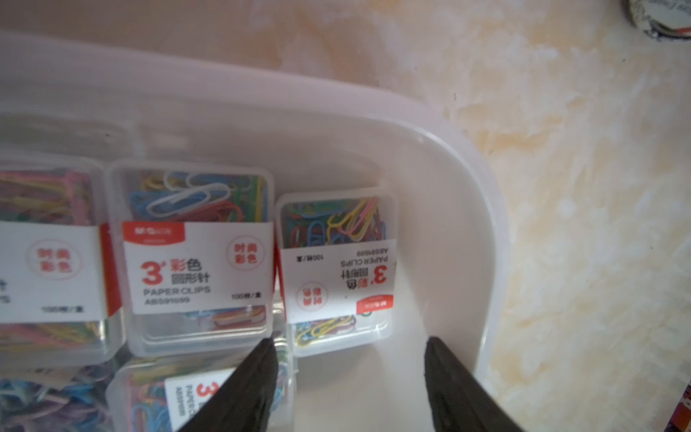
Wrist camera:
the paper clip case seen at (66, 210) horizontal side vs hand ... left
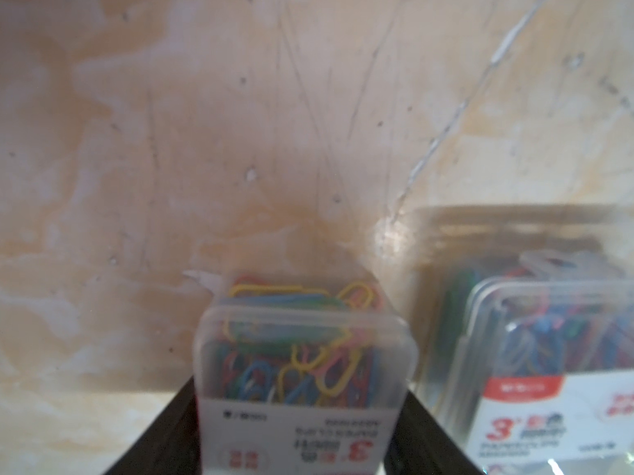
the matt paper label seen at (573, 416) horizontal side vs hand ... right
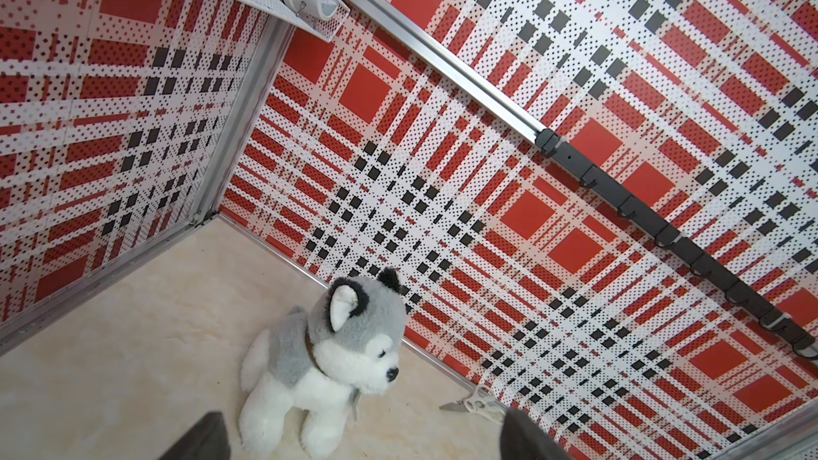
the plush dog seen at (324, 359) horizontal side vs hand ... left
